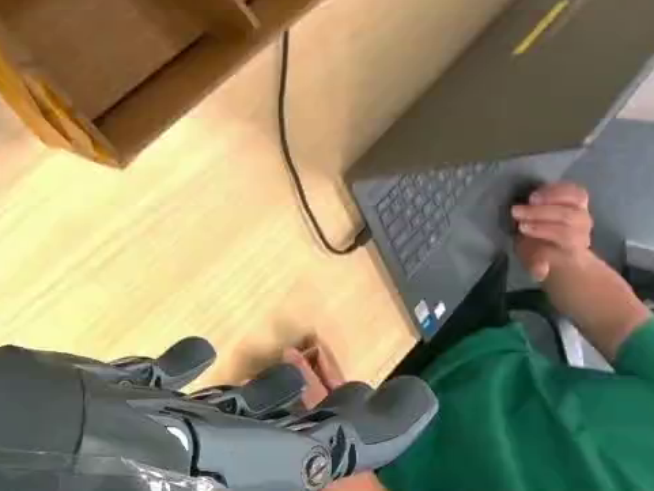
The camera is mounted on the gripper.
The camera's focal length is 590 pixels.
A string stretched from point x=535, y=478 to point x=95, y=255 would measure 54.6 cm.
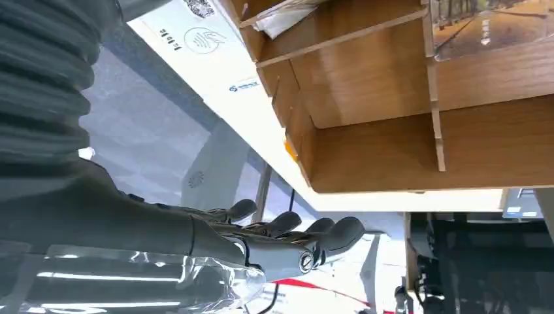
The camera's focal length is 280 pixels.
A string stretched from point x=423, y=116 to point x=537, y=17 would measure 7.9 cm.
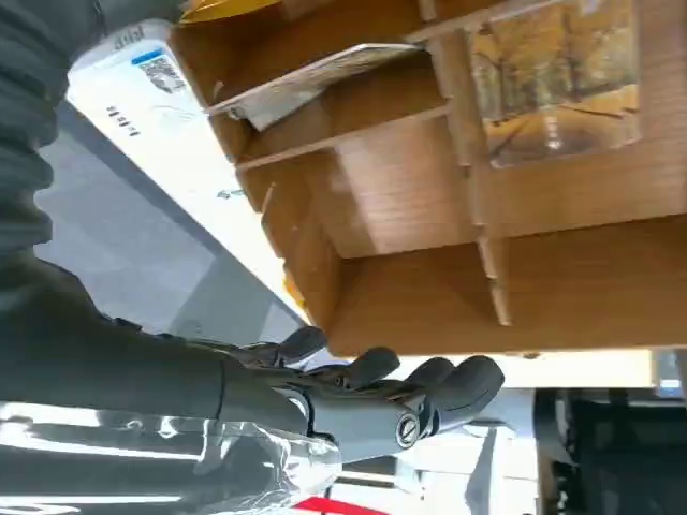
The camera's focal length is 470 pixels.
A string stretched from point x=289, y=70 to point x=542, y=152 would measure 11.2 cm.
